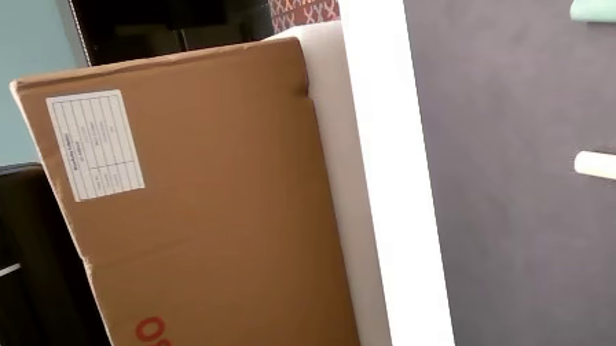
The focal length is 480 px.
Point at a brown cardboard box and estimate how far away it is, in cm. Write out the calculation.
Position in the image: (206, 258)
Opposite edges: (90, 278), (328, 185)
Size in pixels = √((328 - 90)² + (278 - 185)²) = 256 px
Actual size ≈ 21.7 cm
Depth = focal length · actual size / size in pixels = 480 · 21.7 / 256 = 40.7 cm
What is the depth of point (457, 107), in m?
0.265
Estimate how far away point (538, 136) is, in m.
0.226
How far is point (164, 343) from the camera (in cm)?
41.7
